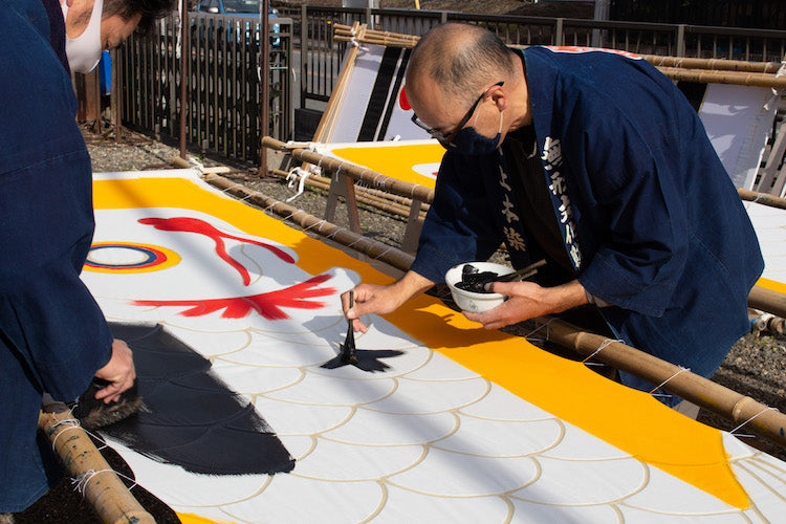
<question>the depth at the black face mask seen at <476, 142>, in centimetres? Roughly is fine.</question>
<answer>around 188 centimetres</answer>
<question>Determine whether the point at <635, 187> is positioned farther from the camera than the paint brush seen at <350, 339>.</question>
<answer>no</answer>
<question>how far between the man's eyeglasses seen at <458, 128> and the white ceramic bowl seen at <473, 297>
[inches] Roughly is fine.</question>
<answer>around 12 inches</answer>
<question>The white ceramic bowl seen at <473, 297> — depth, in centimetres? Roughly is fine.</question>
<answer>around 198 centimetres</answer>
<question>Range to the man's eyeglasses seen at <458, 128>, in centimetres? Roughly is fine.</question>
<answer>around 187 centimetres</answer>
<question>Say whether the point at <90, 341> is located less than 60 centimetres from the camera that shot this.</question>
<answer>no</answer>
